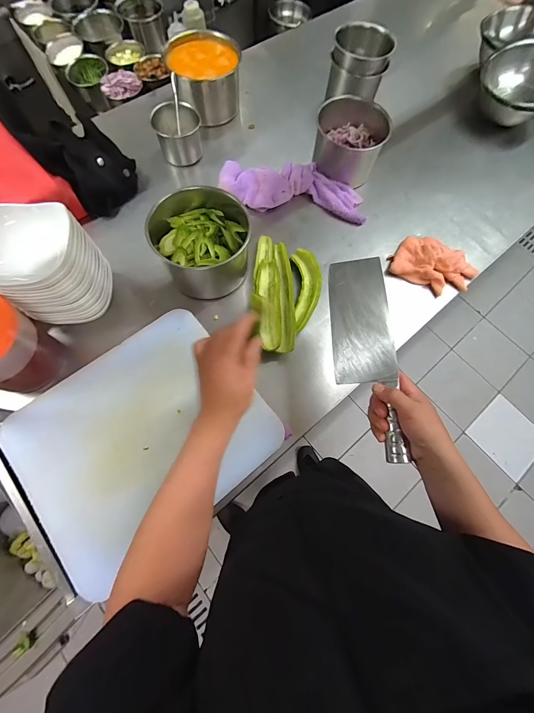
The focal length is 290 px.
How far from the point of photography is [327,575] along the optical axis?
266 millimetres

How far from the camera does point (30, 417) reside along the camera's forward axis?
1.660 feet

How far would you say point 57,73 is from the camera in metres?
0.963

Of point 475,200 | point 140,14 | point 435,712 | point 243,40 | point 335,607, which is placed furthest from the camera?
point 243,40

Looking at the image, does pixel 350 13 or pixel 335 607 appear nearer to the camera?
pixel 335 607

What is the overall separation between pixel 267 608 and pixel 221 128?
1081mm

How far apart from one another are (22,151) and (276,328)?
0.651 metres

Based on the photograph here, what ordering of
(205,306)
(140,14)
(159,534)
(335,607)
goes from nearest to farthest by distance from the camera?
(335,607) → (159,534) → (205,306) → (140,14)

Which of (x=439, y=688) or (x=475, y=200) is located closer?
(x=439, y=688)

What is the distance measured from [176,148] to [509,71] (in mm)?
964

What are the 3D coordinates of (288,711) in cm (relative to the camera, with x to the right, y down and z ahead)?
(1.3, 20.8, 16.9)

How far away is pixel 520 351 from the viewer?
4.953ft

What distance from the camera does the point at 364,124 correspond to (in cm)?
74.2

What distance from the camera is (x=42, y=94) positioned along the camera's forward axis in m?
1.223

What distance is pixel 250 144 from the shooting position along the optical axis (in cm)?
85.4

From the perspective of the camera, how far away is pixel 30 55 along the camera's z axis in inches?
44.29

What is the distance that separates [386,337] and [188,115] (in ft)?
2.447

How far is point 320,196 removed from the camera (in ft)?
2.371

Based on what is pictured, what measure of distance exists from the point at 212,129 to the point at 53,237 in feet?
2.087

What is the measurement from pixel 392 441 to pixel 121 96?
45.50 inches

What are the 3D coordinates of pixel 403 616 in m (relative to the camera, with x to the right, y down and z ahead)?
(0.096, 0.182, 0.202)

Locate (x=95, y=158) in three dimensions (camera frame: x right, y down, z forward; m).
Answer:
(-0.394, -0.453, 0.661)
